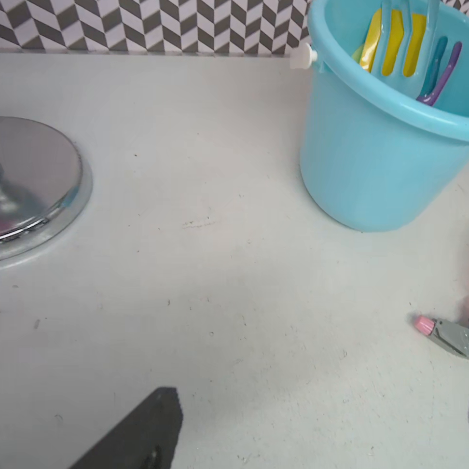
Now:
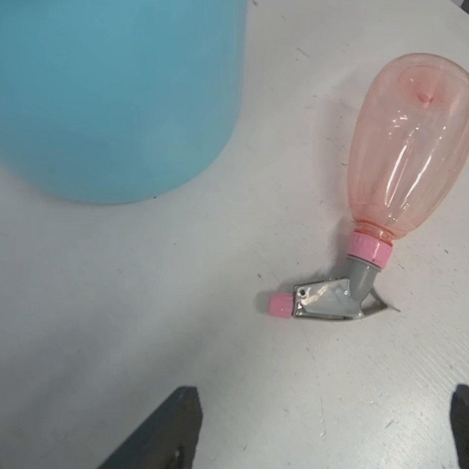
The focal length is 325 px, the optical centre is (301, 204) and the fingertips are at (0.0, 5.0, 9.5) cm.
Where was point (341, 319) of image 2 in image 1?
[457, 353]
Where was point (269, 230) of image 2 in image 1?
[421, 280]
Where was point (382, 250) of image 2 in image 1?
out of view
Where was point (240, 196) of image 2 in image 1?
[407, 252]
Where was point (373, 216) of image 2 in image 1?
out of view
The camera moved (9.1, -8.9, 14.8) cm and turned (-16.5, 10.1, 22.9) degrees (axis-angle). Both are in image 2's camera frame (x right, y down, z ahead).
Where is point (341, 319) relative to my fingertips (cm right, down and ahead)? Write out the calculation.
In image 1: (457, 353)
Lens distortion: small
Corrected for the turn = (457, 353) rotated by (16.5, -10.1, -22.9) degrees = (408, 195)
Shift in y = 195 − 319 = -124 px
Pixels from centre = 195 − 204 = -9 px
Depth = (focal length × move down − pixels from centre × move ahead) / shift = (325 × (-8.9) − (-9) × 14.8) / (-124) = (-2892.5 − (-133.2)) / (-124) = -2759.3 / (-124) = 22.3 cm
Right of the camera ≈ 2.8 cm
Down from the camera ≈ 7.4 cm
From the fingertips = (right, down, depth) − fingertips = (2.8, 7.4, 22.3) − (0.0, 5.0, 9.5) = (2.8, 2.4, 12.8) cm
Would closing now pinch that exact spot? no
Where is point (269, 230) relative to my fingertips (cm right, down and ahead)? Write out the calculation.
In image 1: (421, 280)
Lens distortion: small
Corrected for the turn = (421, 280) rotated by (16.5, -10.1, -22.9) degrees = (360, 147)
Shift in x = 360 − 269 = 91 px
Pixels from centre = 360 − 301 = 59 px
Depth = (focal length × move right − pixels from centre × move ahead) / shift = (325 × 9.1 − 59 × 14.8) / 91 = (2957.5 − 873.2) / 91 = 2084.3 / 91 = 22.9 cm
Right of the camera ≈ -2.2 cm
Down from the camera ≈ 1.7 cm
From the fingertips = (right, down, depth) − fingertips = (-2.2, 1.7, 22.9) − (0.0, 5.0, 9.5) = (-2.2, -3.3, 13.4) cm
Would closing now pinch that exact spot? no
